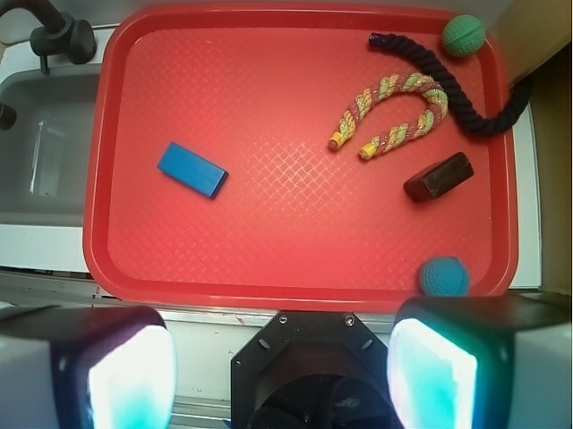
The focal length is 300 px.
Input: Tell me the distance from the viewpoint to the tray at (269,250). [cm] Format: JSON
Output: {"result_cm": 28.1}
Input: Work out how far the blue block at (191,168) is from the camera's viewpoint. [cm] Format: JSON
Output: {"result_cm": 27.9}
Input: Please tell me the depth of point (205,158) as seen from the camera. [cm] Format: JSON
Output: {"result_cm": 29.3}
Input: How much distance separates the camera from the black box at (439,176) (cm)? Format: JSON
Output: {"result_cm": 23.8}
